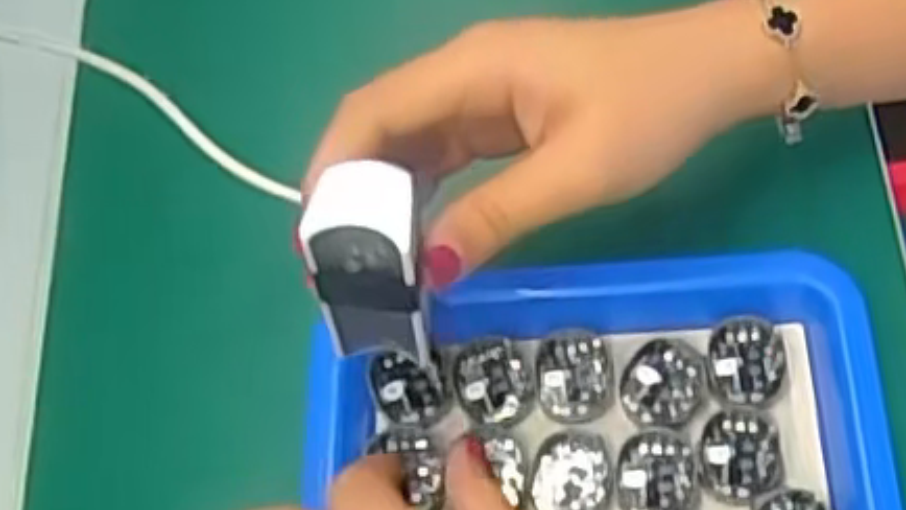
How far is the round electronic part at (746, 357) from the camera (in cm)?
38.8
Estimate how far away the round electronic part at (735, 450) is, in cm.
37.4
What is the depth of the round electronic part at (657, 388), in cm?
38.5
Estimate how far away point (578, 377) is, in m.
0.387
